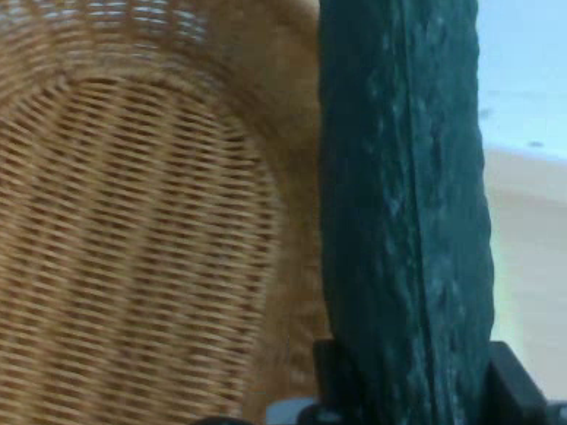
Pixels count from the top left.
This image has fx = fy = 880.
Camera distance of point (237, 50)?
43.0 cm.
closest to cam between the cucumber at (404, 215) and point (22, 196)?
The cucumber at (404, 215).
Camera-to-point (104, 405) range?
39.8 cm.
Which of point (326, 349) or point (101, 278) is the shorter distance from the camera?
Point (326, 349).
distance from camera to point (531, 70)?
46.3 cm.
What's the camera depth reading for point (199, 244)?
42.1 cm.
